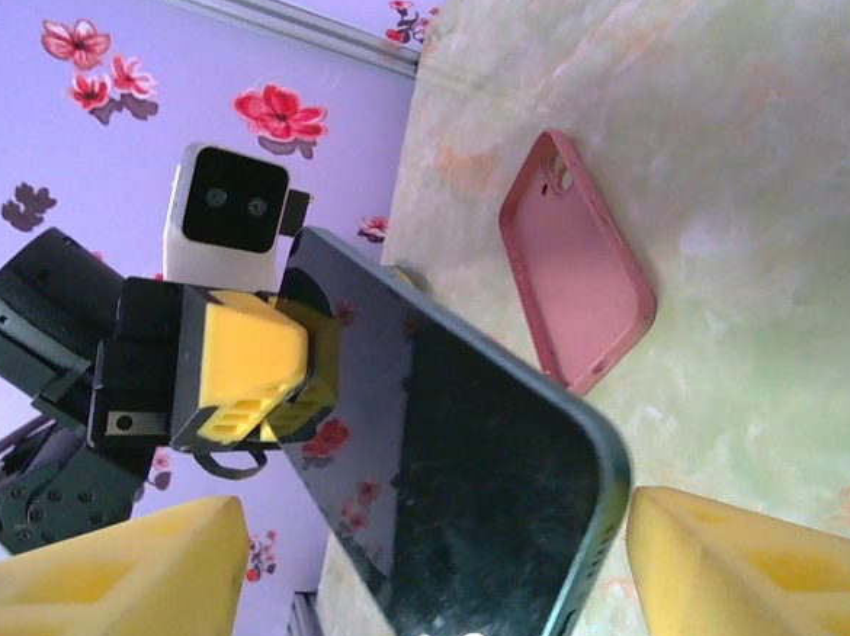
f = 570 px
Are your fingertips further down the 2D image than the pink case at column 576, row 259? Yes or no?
Yes.
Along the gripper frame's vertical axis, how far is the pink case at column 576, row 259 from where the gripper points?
You'd move 34 mm down.
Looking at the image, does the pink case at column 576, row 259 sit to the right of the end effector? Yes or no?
Yes
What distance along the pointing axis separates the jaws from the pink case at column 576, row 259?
That'd be 207 mm.
